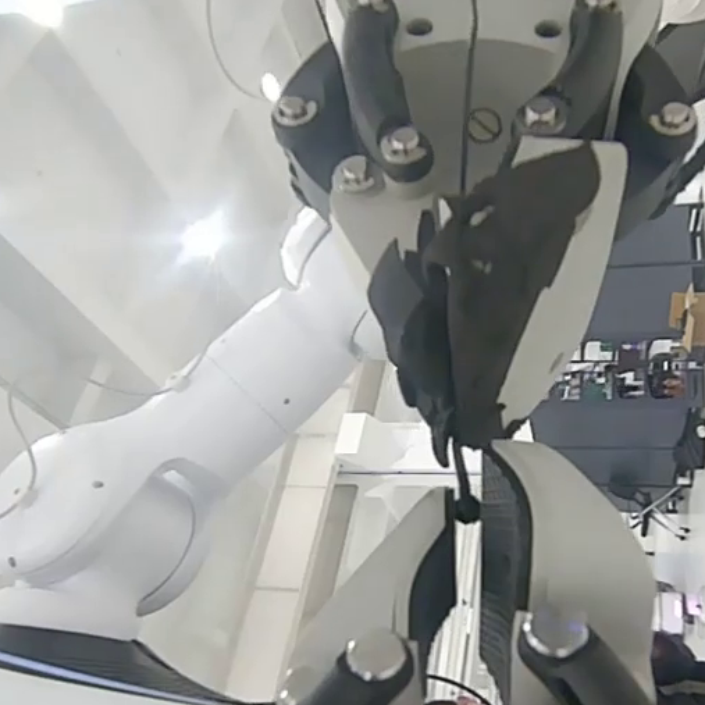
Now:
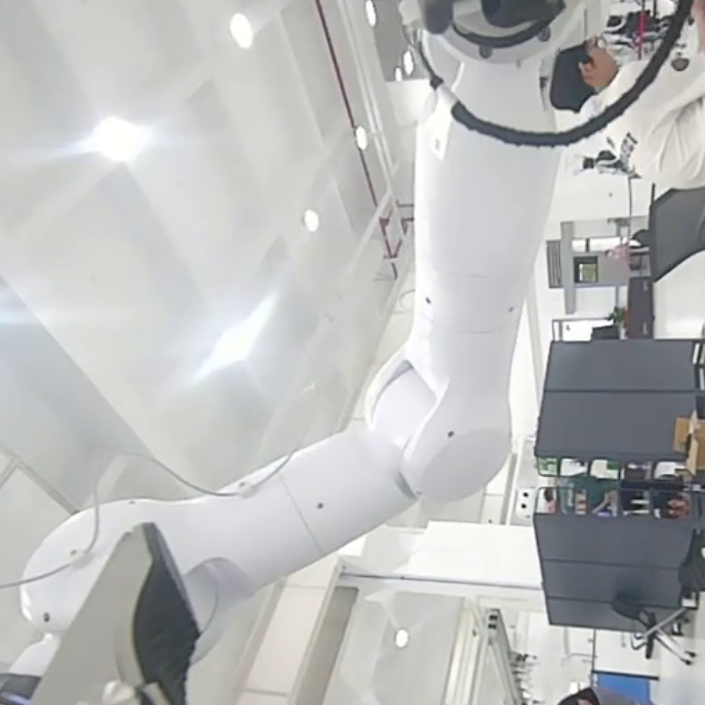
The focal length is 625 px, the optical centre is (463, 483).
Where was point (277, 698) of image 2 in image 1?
[288, 594]
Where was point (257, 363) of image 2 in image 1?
[229, 256]
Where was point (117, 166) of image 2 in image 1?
[44, 33]
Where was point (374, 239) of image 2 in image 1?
hidden
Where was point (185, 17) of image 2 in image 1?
out of view
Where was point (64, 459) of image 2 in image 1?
[44, 372]
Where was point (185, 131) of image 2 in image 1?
out of view
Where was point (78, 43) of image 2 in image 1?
out of view
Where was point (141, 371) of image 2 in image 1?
[107, 275]
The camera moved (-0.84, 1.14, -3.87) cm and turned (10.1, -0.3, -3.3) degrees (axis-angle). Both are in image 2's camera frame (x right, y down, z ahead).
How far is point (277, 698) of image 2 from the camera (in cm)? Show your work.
In image 1: (288, 594)
Lens distortion: small
Without the rotation = (288, 594) rotated by (-10.1, 0.3, 3.3) degrees = (274, 701)
Parallax in x = 274 - 277 = -3 px, too small to triangulate
Depth by eye ≈ 475.2 cm
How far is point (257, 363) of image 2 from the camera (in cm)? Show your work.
In image 1: (229, 256)
Lens distortion: small
Without the rotation = (229, 256) rotated by (-10.1, 0.3, 3.3) degrees = (253, 362)
Parallax in x = 253 - 257 = -4 px, too small to triangulate
Depth by eye ≈ 502.7 cm
